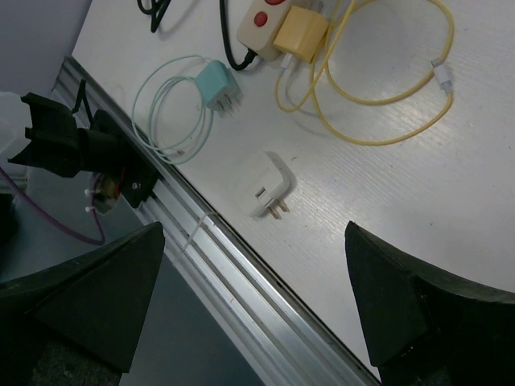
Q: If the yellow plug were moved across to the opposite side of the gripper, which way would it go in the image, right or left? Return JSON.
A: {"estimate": "left"}
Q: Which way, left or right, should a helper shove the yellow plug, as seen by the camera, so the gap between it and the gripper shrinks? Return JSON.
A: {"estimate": "left"}
